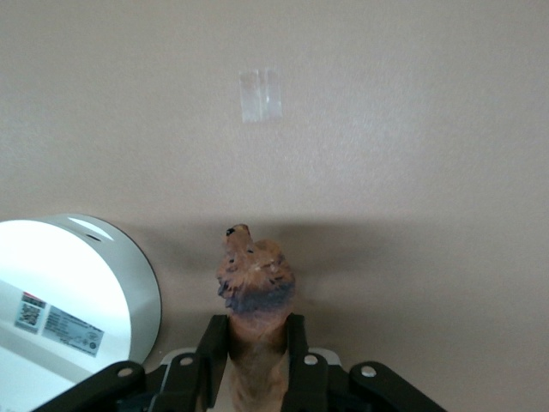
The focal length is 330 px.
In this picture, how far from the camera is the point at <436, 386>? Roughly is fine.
Depth: 20 centimeters.
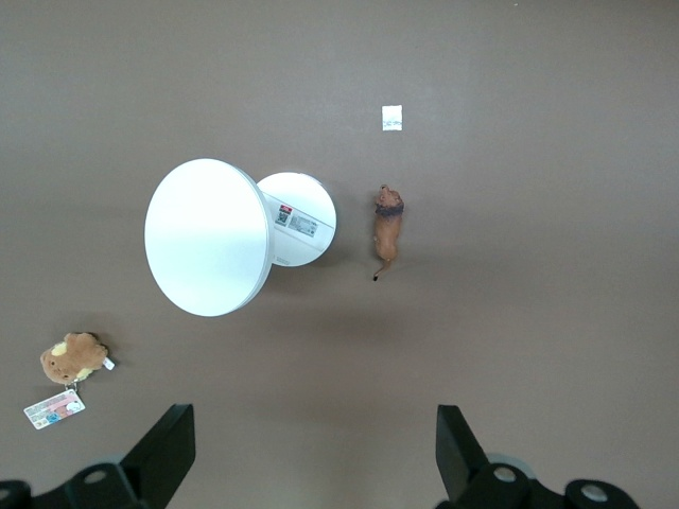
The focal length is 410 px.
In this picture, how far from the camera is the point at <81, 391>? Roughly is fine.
Depth: 60 centimeters.
